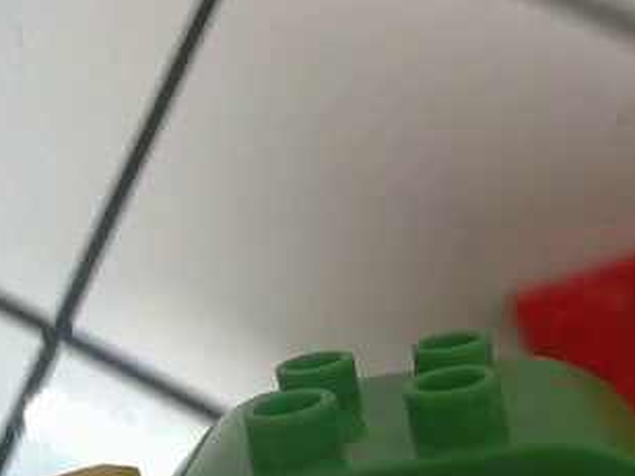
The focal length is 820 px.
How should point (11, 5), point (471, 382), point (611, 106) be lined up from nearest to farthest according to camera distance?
point (471, 382)
point (611, 106)
point (11, 5)

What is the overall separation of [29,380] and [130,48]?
0.224ft

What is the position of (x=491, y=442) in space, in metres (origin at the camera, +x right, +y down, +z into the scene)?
(0.016, 0.019, 0.074)

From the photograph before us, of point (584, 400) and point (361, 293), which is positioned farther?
point (361, 293)

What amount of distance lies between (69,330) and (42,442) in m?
0.023

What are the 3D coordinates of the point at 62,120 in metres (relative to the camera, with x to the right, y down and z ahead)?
(-0.050, -0.023, 0.164)

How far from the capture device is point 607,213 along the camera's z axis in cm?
14.5

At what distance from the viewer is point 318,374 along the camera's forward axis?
9.6 cm

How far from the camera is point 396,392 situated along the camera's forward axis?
0.317ft

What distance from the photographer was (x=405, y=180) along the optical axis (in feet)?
0.499

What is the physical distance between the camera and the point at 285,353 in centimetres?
15.7

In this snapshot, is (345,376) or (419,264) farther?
(419,264)

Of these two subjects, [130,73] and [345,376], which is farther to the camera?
[130,73]

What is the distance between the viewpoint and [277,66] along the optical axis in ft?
0.512

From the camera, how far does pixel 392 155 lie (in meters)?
0.152

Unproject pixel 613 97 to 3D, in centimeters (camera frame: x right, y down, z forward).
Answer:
(5.4, -2.6, 14.5)

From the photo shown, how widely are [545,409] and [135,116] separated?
10.6cm

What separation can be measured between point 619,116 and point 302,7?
0.063 meters

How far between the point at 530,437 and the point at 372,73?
0.094m

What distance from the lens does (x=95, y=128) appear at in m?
0.163

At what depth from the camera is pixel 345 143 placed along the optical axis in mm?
154

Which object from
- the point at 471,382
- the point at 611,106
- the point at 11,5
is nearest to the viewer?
the point at 471,382

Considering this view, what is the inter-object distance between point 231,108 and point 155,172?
0.019 meters
